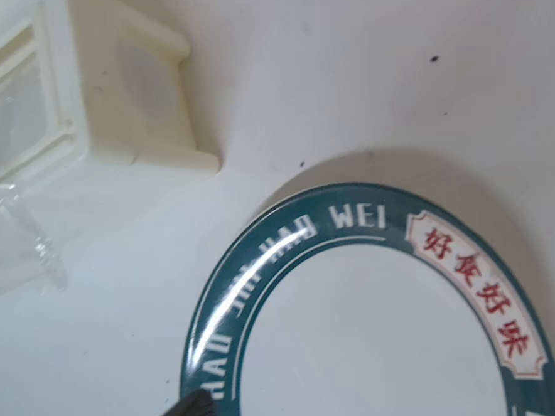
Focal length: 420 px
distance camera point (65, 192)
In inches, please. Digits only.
9.1
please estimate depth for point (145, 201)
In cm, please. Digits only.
26.7
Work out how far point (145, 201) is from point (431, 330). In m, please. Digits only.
0.172
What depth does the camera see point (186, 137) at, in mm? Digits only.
262
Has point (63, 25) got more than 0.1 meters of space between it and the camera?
yes
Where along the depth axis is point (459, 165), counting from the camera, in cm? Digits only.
18.1
